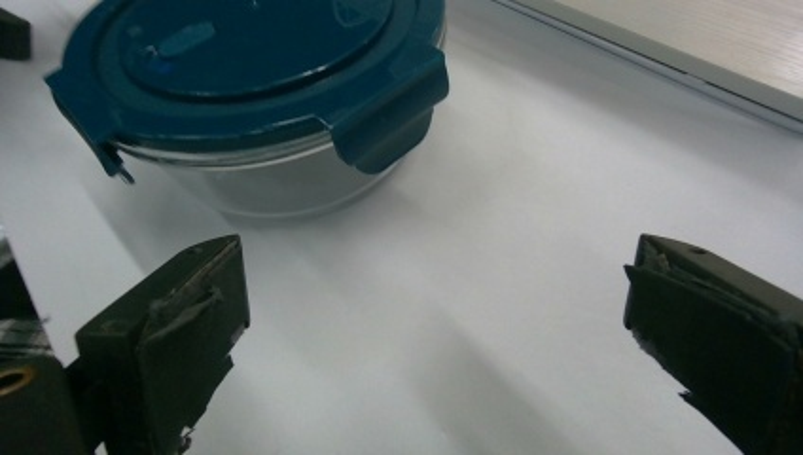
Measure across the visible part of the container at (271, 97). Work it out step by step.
Actual size ≈ 12.6 cm
Edges: (61, 109), (432, 109)
Size in the image = 432 - 61 = 371 px
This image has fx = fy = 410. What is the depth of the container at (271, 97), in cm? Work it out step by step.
Depth = focal length · actual size / size in the image = 410 · 12.6 / 371 = 13.9 cm
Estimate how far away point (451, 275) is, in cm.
17.0
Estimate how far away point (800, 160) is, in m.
0.191
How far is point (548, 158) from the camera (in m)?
0.202
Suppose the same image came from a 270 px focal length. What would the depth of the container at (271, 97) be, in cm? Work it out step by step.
Depth = focal length · actual size / size in the image = 270 · 12.6 / 371 = 9.2 cm
